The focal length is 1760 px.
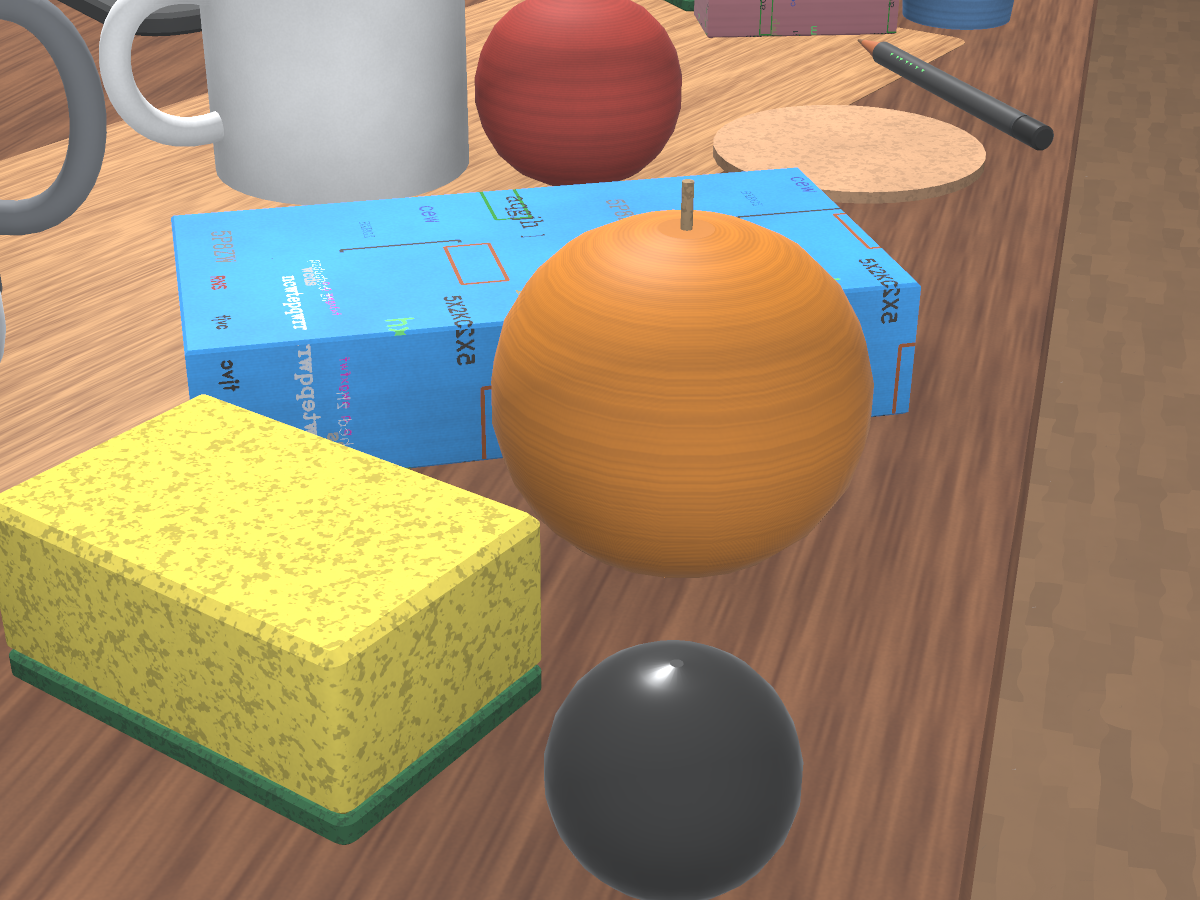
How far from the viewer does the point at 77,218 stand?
570mm

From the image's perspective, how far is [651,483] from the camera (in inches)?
13.52

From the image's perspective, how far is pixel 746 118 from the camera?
656 millimetres

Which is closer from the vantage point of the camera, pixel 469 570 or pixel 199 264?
pixel 469 570

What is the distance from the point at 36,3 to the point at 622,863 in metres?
0.311

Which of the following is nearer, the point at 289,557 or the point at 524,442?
the point at 289,557

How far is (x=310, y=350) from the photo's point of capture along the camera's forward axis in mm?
403

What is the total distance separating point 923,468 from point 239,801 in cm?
19.1

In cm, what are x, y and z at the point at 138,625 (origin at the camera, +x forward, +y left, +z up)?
(31.4, 8.2, -3.1)

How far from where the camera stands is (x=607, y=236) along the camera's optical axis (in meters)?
0.362

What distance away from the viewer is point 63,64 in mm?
479

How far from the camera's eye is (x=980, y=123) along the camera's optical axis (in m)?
0.667

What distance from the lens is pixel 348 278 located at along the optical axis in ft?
1.425

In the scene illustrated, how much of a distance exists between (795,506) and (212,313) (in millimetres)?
151

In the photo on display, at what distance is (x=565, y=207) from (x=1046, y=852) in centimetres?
85.6

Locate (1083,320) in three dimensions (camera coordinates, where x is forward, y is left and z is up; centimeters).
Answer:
(198.3, -54.4, 14.6)

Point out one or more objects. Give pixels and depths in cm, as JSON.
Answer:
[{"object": "coaster", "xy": [855, 151], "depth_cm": 62.3}, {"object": "pen", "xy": [962, 95], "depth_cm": 67.3}]

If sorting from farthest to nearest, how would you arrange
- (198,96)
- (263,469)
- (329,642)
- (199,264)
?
(198,96) → (199,264) → (263,469) → (329,642)
